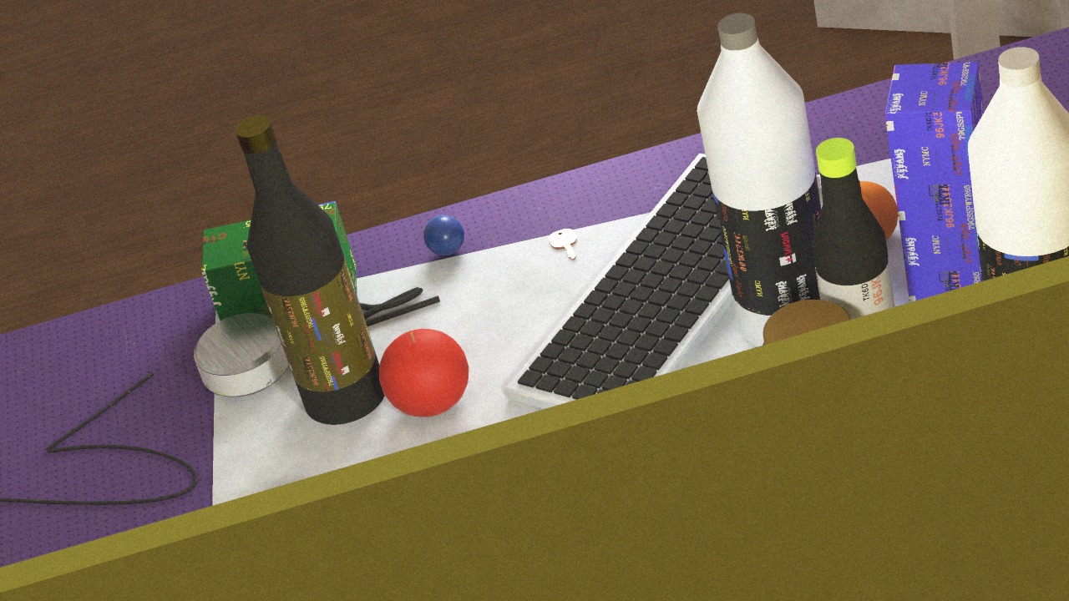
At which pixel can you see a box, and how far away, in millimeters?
(934, 173), 1883 millimeters

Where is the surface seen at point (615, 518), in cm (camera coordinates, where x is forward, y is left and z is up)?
(129.9, -4.6, -12.4)

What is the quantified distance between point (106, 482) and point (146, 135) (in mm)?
1980

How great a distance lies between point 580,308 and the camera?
6.759 feet

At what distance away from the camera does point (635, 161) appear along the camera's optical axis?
7.378 feet

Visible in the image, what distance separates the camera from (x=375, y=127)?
150.39 inches

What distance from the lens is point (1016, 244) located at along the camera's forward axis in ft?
5.816

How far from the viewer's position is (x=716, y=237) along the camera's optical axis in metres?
2.099

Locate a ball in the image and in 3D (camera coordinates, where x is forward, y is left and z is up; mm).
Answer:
(443, 234), at (2163, 86, 62)

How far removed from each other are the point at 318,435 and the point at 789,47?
1908 millimetres

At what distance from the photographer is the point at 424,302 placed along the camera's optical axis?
6.993ft

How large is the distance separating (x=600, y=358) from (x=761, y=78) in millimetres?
311

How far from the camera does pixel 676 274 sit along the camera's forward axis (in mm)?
2070

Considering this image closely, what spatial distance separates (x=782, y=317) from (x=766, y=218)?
0.094 meters

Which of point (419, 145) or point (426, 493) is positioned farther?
point (419, 145)

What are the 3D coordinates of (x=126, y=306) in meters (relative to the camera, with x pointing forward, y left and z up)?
(2.234, 0.399, -0.006)

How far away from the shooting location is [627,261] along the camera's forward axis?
2098 millimetres

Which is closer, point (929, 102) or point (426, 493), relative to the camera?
point (426, 493)

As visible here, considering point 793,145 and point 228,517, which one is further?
point 793,145
